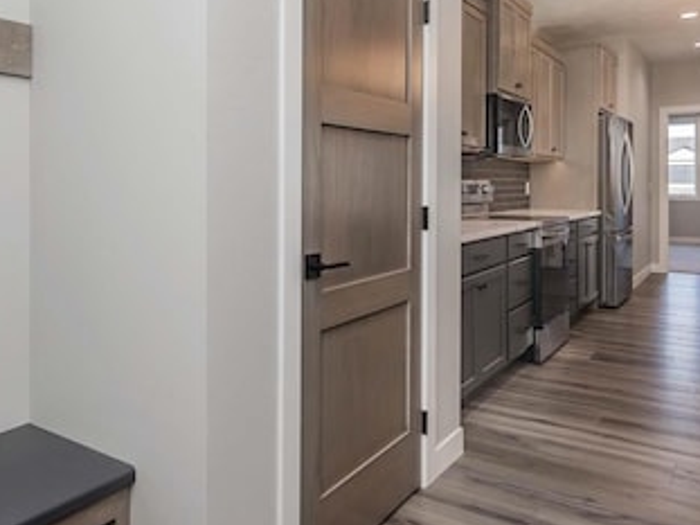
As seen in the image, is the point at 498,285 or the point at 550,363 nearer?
the point at 498,285

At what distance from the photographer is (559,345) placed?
4.71 metres

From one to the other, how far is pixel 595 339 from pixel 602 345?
0.71 ft

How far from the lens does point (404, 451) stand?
234 cm

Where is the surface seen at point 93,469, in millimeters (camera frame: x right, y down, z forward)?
(-621, 498, 1493)

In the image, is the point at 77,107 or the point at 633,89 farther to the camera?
the point at 633,89

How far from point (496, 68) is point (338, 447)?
305 centimetres

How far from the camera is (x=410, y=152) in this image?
7.49 ft

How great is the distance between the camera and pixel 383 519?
222cm

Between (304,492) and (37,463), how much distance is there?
0.70 m

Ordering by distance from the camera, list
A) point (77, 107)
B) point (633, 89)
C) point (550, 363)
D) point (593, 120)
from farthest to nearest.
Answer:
1. point (633, 89)
2. point (593, 120)
3. point (550, 363)
4. point (77, 107)

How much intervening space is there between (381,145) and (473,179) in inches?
126

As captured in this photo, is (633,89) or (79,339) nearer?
(79,339)

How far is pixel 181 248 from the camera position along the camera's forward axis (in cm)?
140

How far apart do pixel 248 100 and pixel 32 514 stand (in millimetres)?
1025

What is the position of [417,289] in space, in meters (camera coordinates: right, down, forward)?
(0.23, 0.09, 2.36)

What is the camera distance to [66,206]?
163 cm

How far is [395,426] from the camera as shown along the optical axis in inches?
89.4

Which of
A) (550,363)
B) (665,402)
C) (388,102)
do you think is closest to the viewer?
(388,102)

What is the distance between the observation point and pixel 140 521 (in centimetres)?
152

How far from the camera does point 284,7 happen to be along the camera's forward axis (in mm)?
1580

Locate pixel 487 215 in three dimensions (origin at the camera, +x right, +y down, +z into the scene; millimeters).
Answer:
(1011, -368, 5112)

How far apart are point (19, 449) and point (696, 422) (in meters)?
3.05
